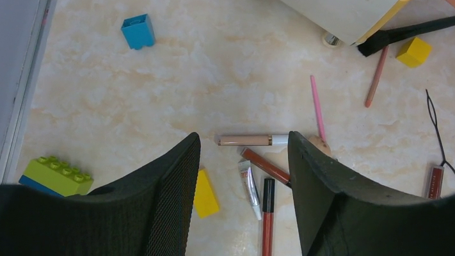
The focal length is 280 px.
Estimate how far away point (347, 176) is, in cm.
8.7
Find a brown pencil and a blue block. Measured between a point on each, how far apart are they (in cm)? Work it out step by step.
Brown pencil: pixel (375, 77), depth ~ 35.9 cm
Blue block: pixel (139, 31), depth ~ 34.0 cm
Gap in the image plane ~ 30.5 cm
Depth gap = 35.9 - 34.0 = 1.9 cm
Total distance = sqrt(gap in the image plane**2 + depth gap**2) = sqrt(30.5**2 + 1.9**2) = 30.6 cm
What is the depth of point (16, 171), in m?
0.340
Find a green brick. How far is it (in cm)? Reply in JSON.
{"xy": [54, 174], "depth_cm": 30.8}
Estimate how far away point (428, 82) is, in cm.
36.1
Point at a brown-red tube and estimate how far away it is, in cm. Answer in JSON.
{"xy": [265, 167], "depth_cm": 33.2}
